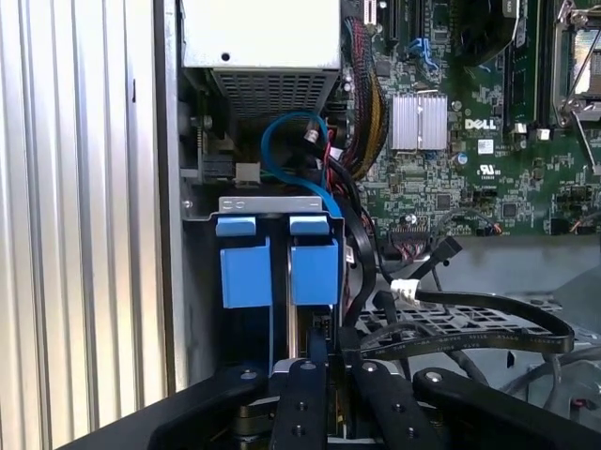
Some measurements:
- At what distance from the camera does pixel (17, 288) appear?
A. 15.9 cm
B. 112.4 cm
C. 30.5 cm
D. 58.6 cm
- C.
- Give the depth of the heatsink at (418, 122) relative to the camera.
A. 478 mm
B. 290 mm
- B.
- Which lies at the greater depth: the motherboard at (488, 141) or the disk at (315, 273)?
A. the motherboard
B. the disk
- A.
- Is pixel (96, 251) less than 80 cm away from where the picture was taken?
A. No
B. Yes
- B.
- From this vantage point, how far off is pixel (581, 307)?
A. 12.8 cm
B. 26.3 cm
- B.
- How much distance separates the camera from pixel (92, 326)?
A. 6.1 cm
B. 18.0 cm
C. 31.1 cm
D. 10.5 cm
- C.
